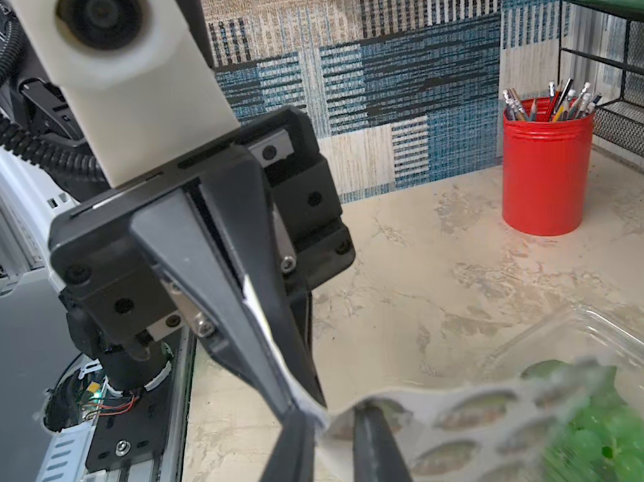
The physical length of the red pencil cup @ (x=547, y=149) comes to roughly 15.2cm.
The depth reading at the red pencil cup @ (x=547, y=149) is 54.5cm.
